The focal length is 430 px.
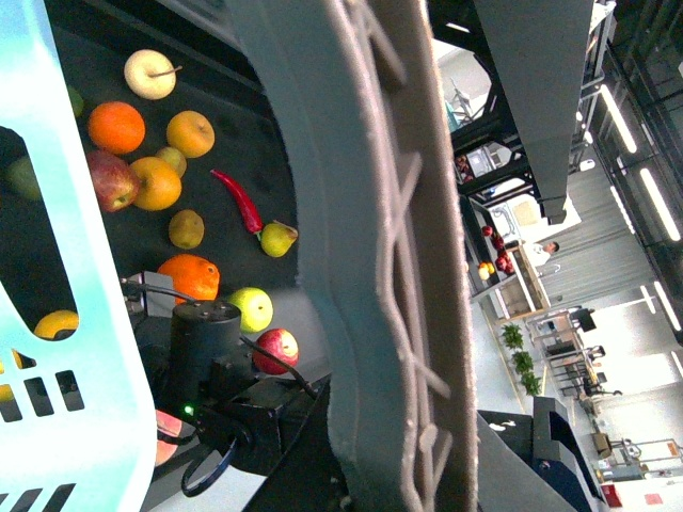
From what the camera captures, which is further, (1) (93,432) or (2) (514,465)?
(1) (93,432)

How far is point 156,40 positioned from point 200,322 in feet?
2.056

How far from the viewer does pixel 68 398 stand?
0.227 metres

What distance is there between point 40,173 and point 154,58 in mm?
619

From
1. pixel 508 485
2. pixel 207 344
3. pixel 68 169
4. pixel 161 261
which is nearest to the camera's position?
pixel 508 485

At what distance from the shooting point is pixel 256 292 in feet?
2.401

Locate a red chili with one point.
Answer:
(240, 202)

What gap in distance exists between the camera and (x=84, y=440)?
0.221 m

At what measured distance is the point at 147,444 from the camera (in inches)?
8.25

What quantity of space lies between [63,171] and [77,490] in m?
0.152

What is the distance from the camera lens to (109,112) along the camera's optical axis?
60.4 centimetres

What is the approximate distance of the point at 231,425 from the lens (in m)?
0.319

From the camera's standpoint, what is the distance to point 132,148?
636 millimetres

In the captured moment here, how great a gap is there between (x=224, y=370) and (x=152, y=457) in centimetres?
13.1

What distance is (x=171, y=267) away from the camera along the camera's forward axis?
615 mm

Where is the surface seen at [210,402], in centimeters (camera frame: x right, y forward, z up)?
(-10.5, 34.4, -11.5)

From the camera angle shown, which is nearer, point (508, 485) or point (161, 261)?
point (508, 485)

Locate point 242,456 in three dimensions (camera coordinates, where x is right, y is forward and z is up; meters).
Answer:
(-0.074, 0.319, -0.147)
